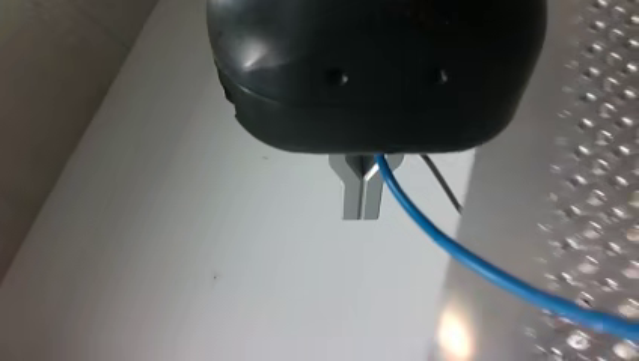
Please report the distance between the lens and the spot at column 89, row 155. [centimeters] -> approx. 209.0 cm
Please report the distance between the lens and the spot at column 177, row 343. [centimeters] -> approx. 129.8 cm
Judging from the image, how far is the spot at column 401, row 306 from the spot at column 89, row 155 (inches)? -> approx. 66.8 in
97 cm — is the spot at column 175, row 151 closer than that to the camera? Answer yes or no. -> no
